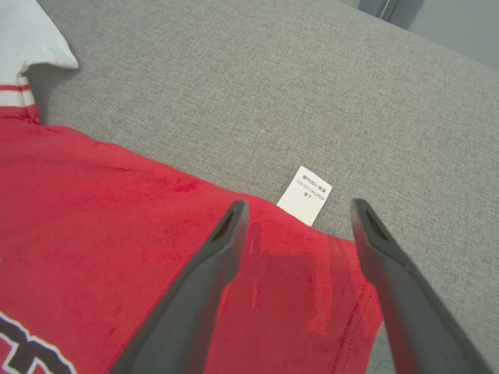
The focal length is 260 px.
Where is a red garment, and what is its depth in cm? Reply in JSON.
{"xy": [87, 219], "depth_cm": 15.2}
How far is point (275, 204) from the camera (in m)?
0.17
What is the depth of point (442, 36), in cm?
49.5
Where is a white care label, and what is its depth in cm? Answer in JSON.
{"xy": [302, 200], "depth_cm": 16.2}
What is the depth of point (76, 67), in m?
0.19
